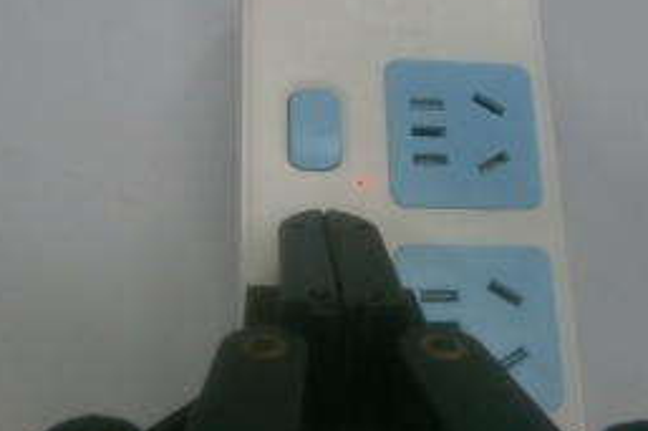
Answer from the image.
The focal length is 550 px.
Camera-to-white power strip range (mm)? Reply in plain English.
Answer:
The camera is 123 millimeters from the white power strip.
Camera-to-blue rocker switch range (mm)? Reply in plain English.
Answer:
The camera is 120 millimeters from the blue rocker switch.
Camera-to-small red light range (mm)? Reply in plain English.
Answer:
The camera is 117 millimeters from the small red light.
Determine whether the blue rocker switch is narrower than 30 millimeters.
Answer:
yes
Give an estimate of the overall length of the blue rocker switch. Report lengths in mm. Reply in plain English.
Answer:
About 18 millimeters, I think.
